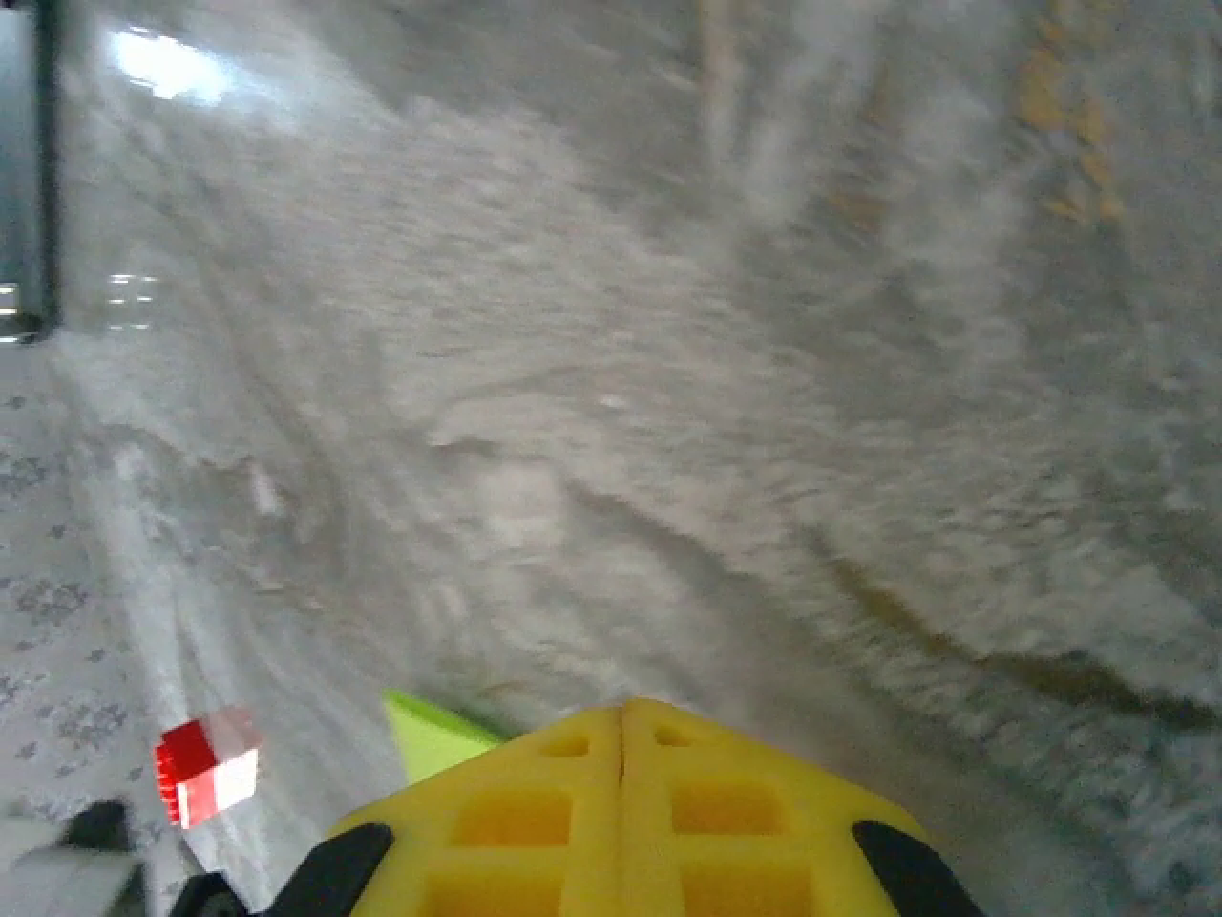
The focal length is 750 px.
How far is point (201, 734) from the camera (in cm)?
41.2
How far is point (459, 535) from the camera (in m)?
0.14
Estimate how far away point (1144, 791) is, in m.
0.06
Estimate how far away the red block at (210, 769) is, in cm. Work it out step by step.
True span ≈ 5.2 cm
Edges: (189, 723), (227, 807)
Span in the image = √((227 - 189)² + (807 - 723)²) = 92 px
Distance = focal length · true span / span in the image = 750 · 5.2 / 92 = 42.4 cm
